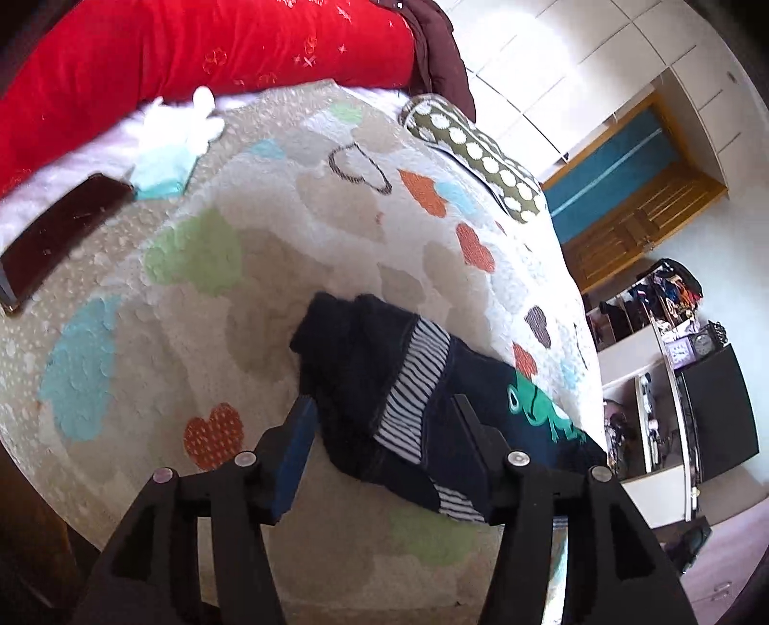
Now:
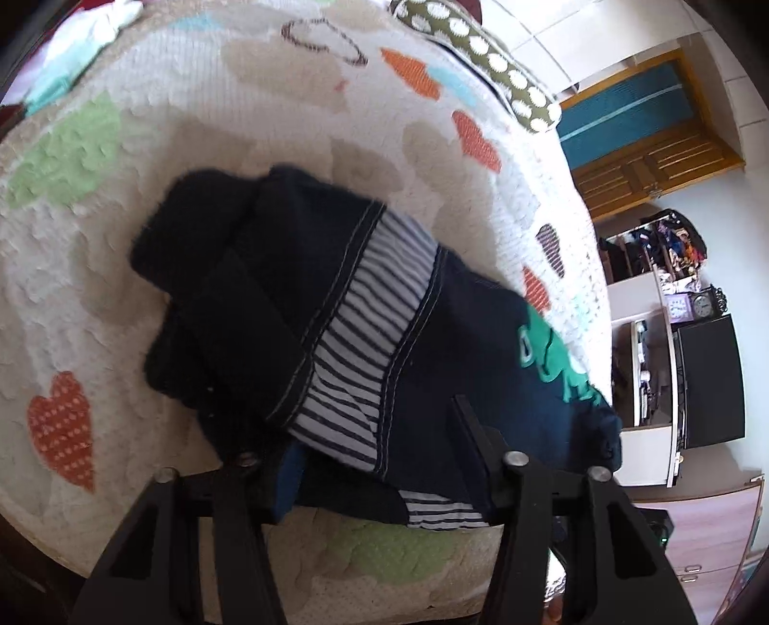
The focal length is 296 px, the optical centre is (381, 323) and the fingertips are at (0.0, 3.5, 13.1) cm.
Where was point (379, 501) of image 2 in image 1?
[422, 489]
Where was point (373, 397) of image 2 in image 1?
[417, 425]
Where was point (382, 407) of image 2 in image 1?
[422, 431]
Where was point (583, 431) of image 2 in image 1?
[571, 465]
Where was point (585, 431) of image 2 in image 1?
[573, 465]
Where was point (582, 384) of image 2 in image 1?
[567, 427]
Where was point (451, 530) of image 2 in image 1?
[468, 521]
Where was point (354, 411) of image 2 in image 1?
[407, 431]
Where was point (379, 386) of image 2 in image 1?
[420, 419]
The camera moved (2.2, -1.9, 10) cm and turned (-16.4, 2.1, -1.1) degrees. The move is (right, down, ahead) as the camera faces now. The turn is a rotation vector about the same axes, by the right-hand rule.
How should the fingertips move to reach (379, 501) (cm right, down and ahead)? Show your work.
In image 1: (422, 489)
Lens distortion: noticeable, but triangulation still works here
With the camera's turn undone = (422, 489) rotated by (16.4, -2.1, 1.1) degrees = (405, 391)
Shift in y = 391 − 501 = -110 px
Pixels from centre = 391 − 323 = 68 px
Depth = (focal length × move down − pixels from centre × move ahead) / shift = (296 × (-1.9) − 68 × 10) / (-110) = (-562.4 − 680) / (-110) = -1242.4 / (-110) = 11.3 cm
Right of the camera ≈ -0.1 cm
Down from the camera ≈ 7.8 cm
Offset = (right, down, depth) − fingertips = (-0.1, 7.8, 11.3) − (0.0, 3.5, 13.1) = (-0.1, 4.3, -1.8) cm
Between the fingers? no
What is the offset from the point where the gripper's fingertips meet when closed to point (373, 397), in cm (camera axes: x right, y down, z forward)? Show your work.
In image 1: (417, 425)
Lens distortion: too large to triangulate
Depth ≈ 12.3 cm
Right of the camera = (x − centre x) × depth / focal length = (373 − 381) × 12.3 / 296 = -0.3 cm
Down from the camera = (y − centre y) × depth / focal length = (397 − 323) × 12.3 / 296 = 3.1 cm
Offset = (right, down, depth) − fingertips = (-0.3, 3.1, 12.3) − (0.0, 3.5, 13.1) = (-0.3, -0.4, -0.8) cm
Between the fingers? yes
